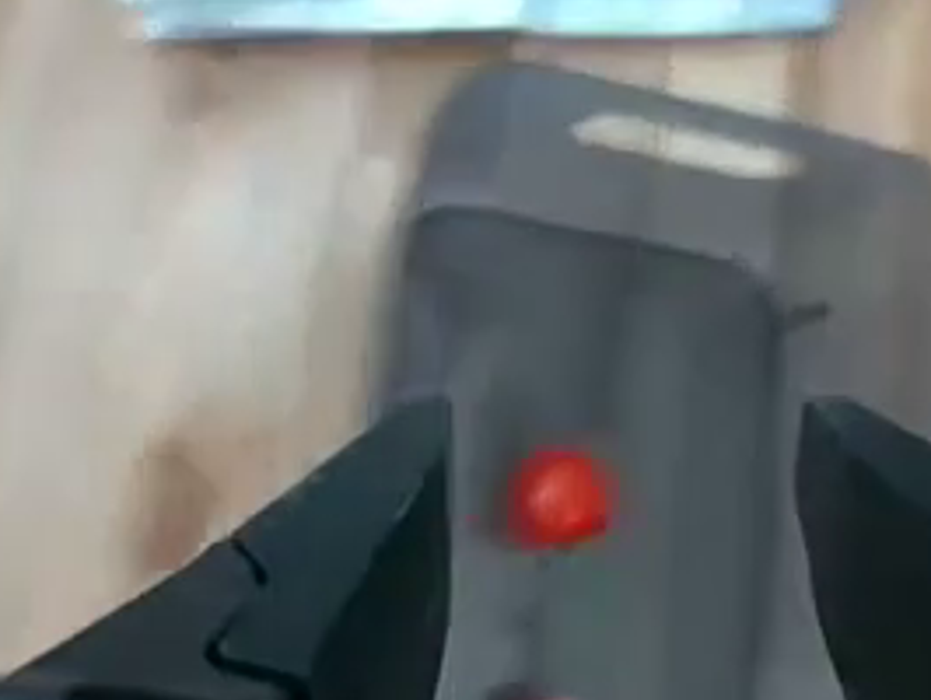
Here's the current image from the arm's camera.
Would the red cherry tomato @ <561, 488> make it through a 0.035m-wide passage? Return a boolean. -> True
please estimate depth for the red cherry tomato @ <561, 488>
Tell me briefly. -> The distance from the camera to the red cherry tomato @ <561, 488> is 28.6cm.
